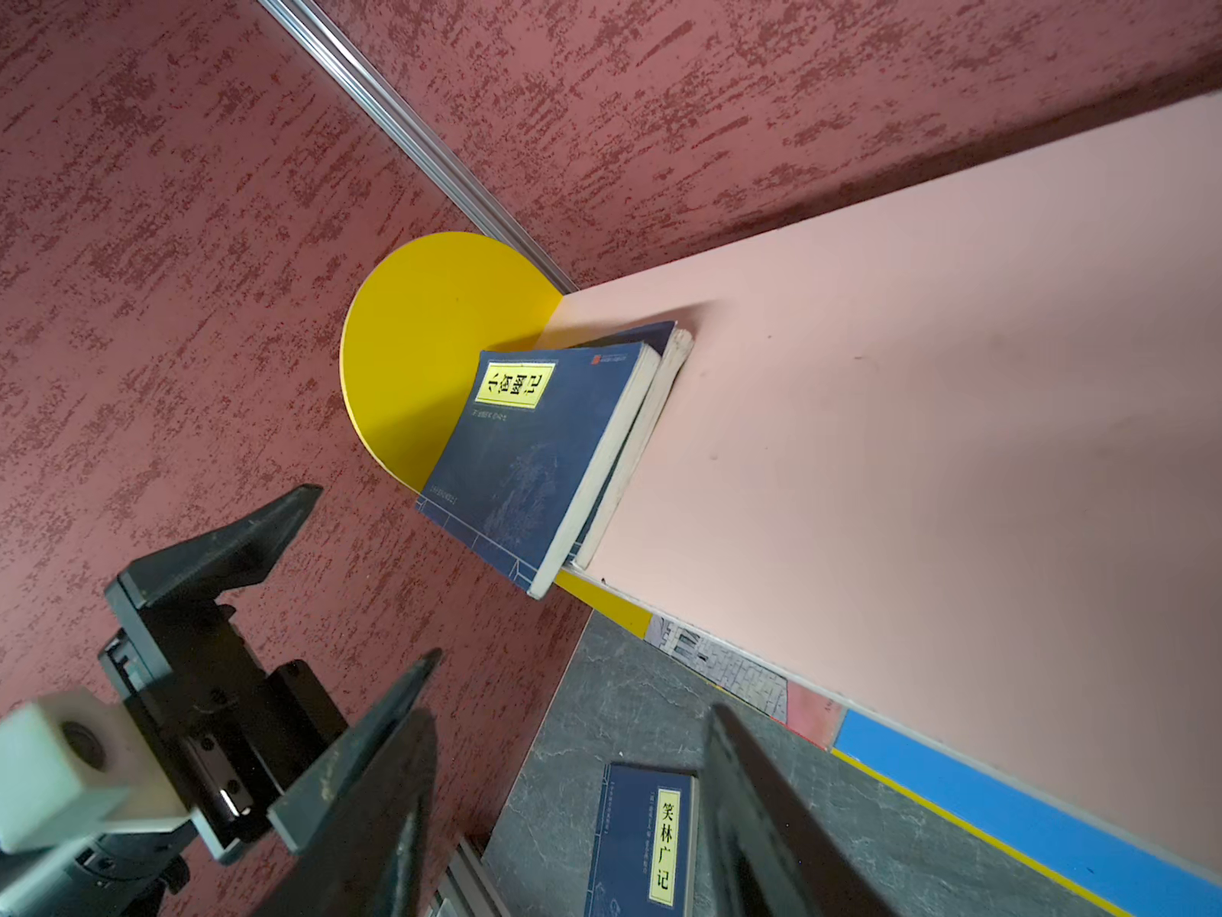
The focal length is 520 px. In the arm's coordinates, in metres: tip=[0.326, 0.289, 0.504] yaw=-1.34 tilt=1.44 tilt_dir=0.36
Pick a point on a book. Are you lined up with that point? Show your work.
Book: at (541, 431)
Where the gripper would land if lowered vertically: (784, 858)
Gap right in the picture: about -0.059 m
Gap up in the picture: about 0.198 m
Picture right, in the arm's axes = (cos(yaw), sin(yaw)) = (cos(-1.34), sin(-1.34)) = (0.229, -0.973)
Picture up, in the arm's axes = (-sin(yaw), cos(yaw)) = (0.973, 0.229)
Move = gap right * picture right + gap up * picture up = -0.059 * (0.229, -0.973) + 0.198 * (0.973, 0.229) = (0.179, 0.103) m
New position = tip + move = (0.326, 0.289) + (0.179, 0.103) = (0.505, 0.392) m
Length of the move = sqrt(0.179^2 + 0.103^2) = 0.207 m
Lined up (within 0.02 m)? 0.207 >= 0.02, so no
